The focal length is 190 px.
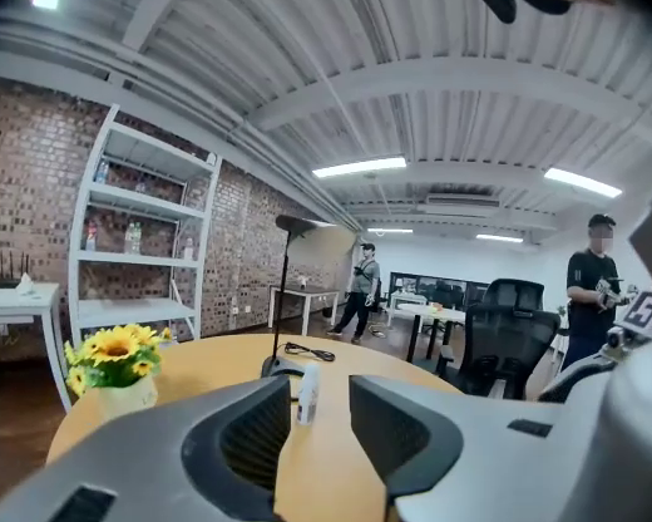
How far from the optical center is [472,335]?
79.8 centimetres

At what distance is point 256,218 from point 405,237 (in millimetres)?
4136

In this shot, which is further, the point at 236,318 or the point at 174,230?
the point at 236,318

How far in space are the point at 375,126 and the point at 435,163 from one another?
116.9 centimetres

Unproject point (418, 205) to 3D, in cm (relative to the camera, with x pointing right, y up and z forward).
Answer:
(196.8, 121.5, 382.7)

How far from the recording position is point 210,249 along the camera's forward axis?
211.6 cm

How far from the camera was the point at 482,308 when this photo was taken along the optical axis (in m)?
0.772

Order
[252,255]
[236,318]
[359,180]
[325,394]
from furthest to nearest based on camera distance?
[359,180] > [252,255] > [236,318] > [325,394]

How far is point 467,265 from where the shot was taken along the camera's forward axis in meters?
4.519

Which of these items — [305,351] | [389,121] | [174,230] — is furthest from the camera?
[389,121]

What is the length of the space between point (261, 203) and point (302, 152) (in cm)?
111.7

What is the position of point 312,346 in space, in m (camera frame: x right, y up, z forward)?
(-0.054, -0.361, 0.743)

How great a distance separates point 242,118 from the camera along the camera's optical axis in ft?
5.677

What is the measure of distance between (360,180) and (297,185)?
44.49 inches

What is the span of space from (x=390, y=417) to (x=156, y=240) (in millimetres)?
2293

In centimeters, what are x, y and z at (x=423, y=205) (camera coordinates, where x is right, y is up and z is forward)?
(202.1, 118.6, 370.5)

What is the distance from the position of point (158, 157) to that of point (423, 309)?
3.216m

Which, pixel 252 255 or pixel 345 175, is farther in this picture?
pixel 345 175

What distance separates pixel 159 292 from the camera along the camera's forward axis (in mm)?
1558

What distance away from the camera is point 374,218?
5268 mm

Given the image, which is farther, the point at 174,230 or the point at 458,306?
the point at 458,306

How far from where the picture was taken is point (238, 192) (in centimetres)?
246.0

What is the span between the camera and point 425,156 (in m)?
2.623
